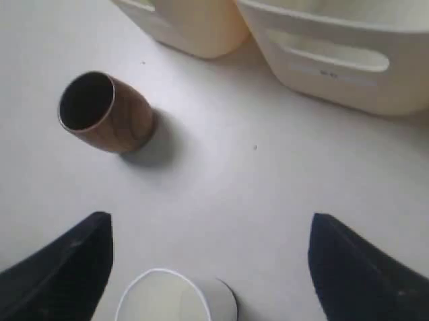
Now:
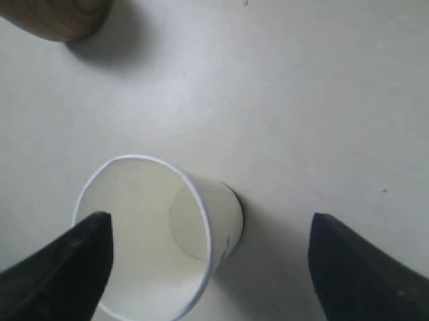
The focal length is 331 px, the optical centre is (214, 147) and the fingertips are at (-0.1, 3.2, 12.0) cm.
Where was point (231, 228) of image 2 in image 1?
out of view
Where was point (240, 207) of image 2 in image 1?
[235, 303]
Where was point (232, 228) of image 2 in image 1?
out of view
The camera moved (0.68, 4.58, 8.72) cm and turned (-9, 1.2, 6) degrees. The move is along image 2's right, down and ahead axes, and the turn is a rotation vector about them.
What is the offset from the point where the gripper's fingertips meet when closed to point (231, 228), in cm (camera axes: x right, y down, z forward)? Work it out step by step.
In image 1: out of view, so can't triangulate
Depth: about 18.0 cm
Right of the camera = (x - centre x) * depth / focal length = (231 - 214) * 18.0 / 331 = 0.9 cm
Down from the camera = (y - centre y) * depth / focal length = (228 - 147) * 18.0 / 331 = 4.4 cm
From the fingertips = (right, down, depth) - fingertips = (0.9, 4.4, 18.0) - (-0.1, 3.2, 12.0) = (1.0, 1.2, 6.0) cm
If I closed now, would that point be between the fingertips? no
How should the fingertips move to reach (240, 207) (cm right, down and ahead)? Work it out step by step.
In image 1: (235, 303)
Lens distortion: small
Without the rotation = (235, 303) rotated by (9, -1.2, -6) degrees = (240, 241)
Disparity in y = 241 - 207 = 34 px
Pixels from centre = 241 - 147 = 94 px
Depth = (focal length * move down - pixels from centre * move ahead) / disparity = (331 * 4.58 - 94 * 8.72) / 34 = (1515.98 - 819.68) / 34 = 696.3 / 34 = 20.5 cm
Right of the camera = (x - centre x) * depth / focal length = (240 - 214) * 20.5 / 331 = 1.6 cm
Down from the camera = (y - centre y) * depth / focal length = (207 - 147) * 20.5 / 331 = 3.7 cm
From the fingertips = (right, down, depth) - fingertips = (1.6, 3.7, 20.5) - (-0.1, 3.2, 12.0) = (1.7, 0.5, 8.5) cm
If I closed now, would that point be between the fingertips? no
